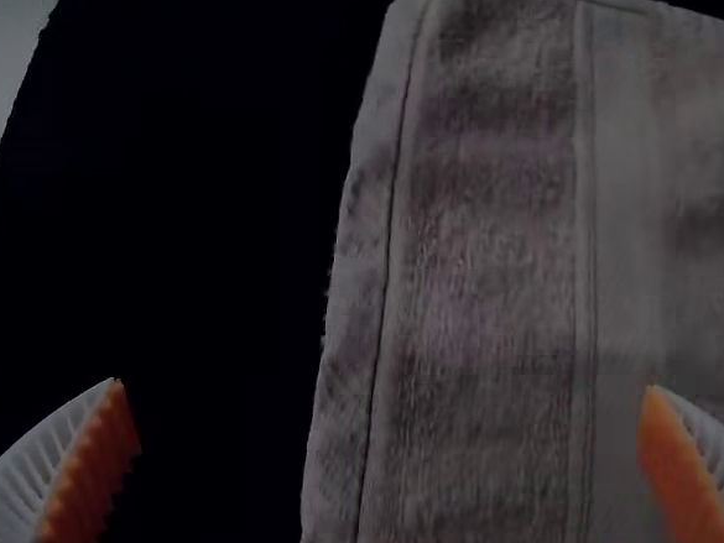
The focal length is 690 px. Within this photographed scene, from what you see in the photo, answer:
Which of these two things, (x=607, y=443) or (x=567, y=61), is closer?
(x=607, y=443)

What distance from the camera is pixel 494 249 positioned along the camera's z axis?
18.1cm

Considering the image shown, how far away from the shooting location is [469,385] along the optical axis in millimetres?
169

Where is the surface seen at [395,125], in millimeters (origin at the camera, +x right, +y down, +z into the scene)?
(9, -42, 195)

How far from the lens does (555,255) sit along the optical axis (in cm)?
18.0

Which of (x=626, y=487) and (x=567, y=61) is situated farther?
(x=567, y=61)

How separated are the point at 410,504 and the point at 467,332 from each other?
0.152 feet

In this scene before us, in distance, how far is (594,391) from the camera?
0.167m

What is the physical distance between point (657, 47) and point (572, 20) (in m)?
0.032

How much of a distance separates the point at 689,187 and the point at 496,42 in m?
0.076

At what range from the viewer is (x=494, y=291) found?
0.581 ft

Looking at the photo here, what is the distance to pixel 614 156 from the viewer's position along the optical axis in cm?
19.0

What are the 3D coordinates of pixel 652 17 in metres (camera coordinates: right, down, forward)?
(0.104, -0.093, 0.211)

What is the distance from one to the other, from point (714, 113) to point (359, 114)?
11.8 cm

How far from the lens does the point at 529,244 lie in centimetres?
18.1

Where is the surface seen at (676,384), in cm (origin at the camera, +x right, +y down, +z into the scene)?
(8.5, 3.0, 16.6)

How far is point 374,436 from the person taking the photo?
0.543ft

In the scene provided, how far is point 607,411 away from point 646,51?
12.4 centimetres

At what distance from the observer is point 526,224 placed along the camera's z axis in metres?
0.183

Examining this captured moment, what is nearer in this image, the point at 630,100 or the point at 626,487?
the point at 626,487
